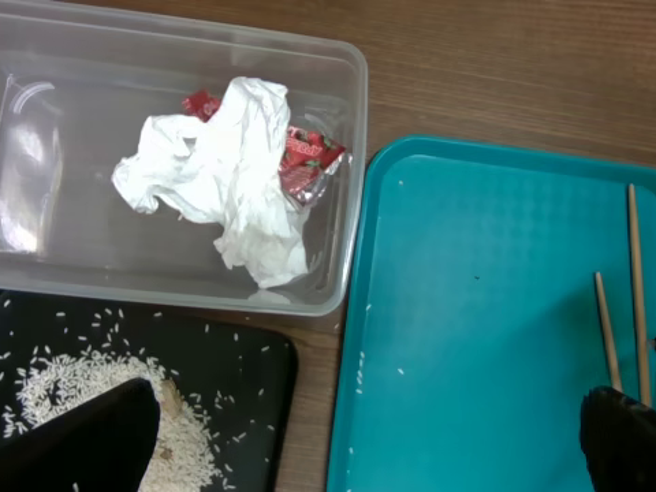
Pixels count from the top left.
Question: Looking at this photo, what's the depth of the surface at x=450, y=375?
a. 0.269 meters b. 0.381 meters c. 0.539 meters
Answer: b

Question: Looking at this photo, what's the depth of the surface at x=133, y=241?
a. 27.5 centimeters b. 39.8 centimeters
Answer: b

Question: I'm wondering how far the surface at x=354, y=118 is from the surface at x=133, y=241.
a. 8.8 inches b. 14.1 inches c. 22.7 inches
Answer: a

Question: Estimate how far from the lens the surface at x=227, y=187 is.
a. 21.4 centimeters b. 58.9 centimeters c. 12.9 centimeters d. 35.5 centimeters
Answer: d

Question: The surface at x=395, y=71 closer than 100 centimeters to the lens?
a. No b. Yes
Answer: b

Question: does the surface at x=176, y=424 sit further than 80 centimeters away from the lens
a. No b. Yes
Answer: a

